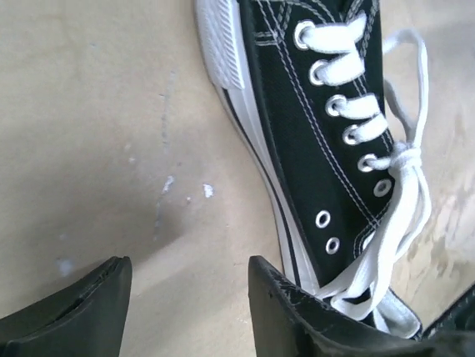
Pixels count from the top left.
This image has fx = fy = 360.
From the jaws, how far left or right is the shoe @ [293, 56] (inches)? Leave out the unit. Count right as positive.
1.6
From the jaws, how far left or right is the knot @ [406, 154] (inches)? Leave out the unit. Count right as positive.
3.8
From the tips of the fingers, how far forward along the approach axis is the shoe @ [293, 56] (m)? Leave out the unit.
0.050
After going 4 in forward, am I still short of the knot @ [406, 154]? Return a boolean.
false
